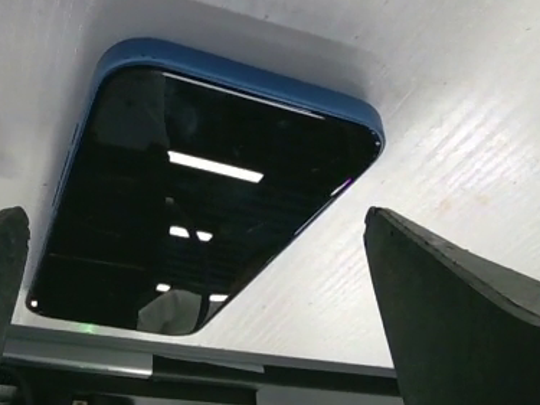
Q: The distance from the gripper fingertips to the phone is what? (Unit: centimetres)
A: 1.8 centimetres
